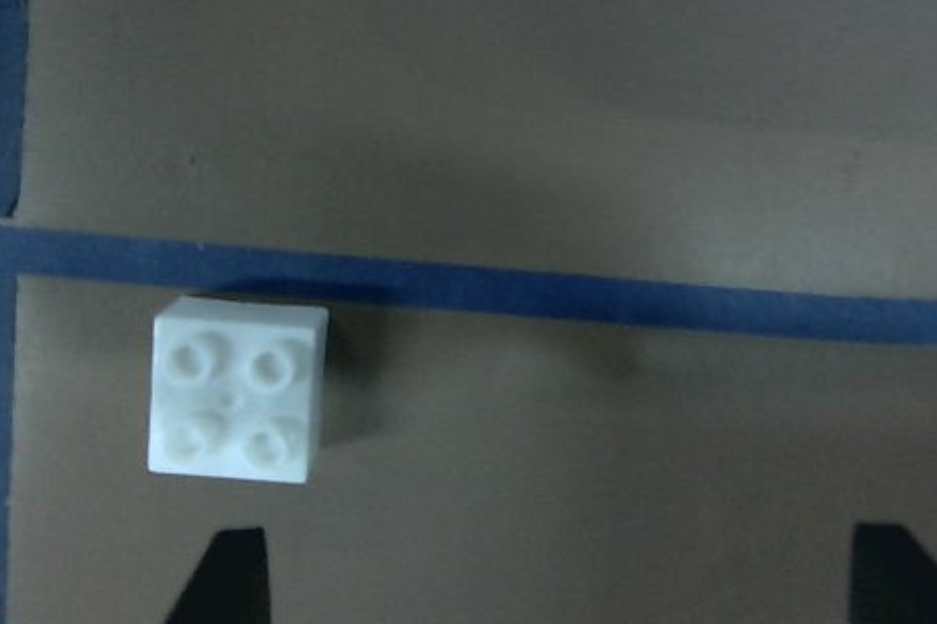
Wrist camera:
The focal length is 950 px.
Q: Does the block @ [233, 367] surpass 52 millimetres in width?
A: Nope.
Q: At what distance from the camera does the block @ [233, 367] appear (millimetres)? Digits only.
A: 179
